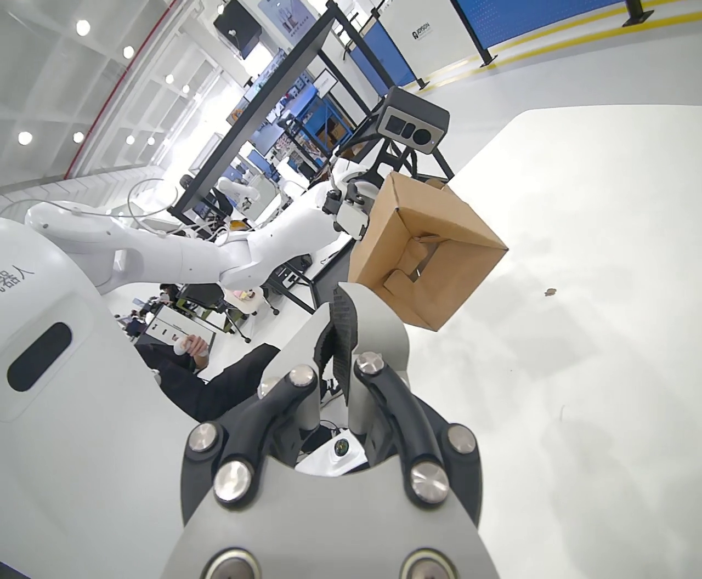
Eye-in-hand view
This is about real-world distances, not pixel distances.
Q: Say how far pixel 145,68 is from pixel 207,118. No need to be exact.
A: 1049 mm
Q: Could you work out the distance between pixel 468,29 and pixel 593,269? No need to be exact.
A: 2434 mm
Q: Guess how far pixel 207,118 is from the lens. No need to be exact.
A: 4346 mm
Q: What's the 3D distance pixel 414,142 to pixel 72,512? No need to be exact.
A: 447 mm
Q: Which object, pixel 468,29 or pixel 145,68, has more distance to the camera?
A: Pixel 145,68
Q: From this vantage point, how far off is pixel 74,271? No need to be exact.
A: 258 mm
Q: How far from the camera would you say pixel 414,142 is? No need to be exact.
A: 276 mm
